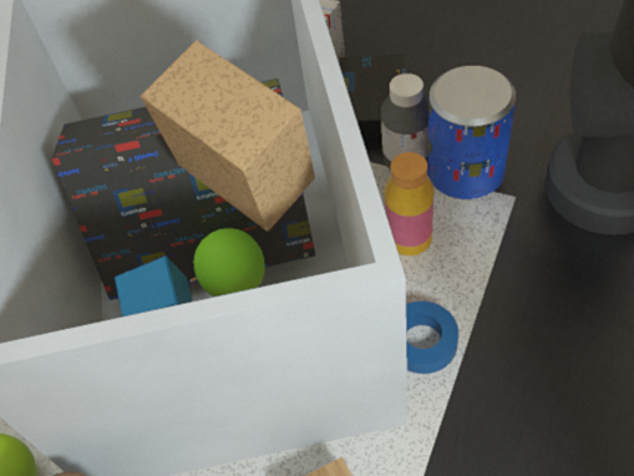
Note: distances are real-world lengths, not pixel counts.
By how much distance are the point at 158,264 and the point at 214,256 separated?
0.045m

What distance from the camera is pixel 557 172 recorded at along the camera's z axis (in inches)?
26.77

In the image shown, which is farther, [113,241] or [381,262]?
[113,241]

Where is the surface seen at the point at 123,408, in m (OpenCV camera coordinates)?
(-0.126, 0.111, 0.480)

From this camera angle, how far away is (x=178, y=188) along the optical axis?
610mm

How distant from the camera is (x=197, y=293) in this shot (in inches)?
26.86

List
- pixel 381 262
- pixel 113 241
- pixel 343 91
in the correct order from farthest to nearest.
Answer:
pixel 113 241, pixel 343 91, pixel 381 262

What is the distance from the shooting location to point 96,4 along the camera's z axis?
652mm

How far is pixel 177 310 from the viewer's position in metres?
0.417

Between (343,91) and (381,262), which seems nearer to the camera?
(381,262)

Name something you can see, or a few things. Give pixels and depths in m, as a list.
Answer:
- bottle (405, 119): 0.683 m
- box (232, 133): 0.465 m

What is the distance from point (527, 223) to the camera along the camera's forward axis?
69.3 centimetres

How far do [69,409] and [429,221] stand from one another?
34.1cm

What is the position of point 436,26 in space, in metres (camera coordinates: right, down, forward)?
(0.140, -0.248, 0.867)

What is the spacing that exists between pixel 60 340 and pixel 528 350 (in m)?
0.383

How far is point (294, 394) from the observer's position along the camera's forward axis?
1.674 feet

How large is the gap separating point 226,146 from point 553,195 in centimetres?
35.6

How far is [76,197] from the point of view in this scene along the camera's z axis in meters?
0.601
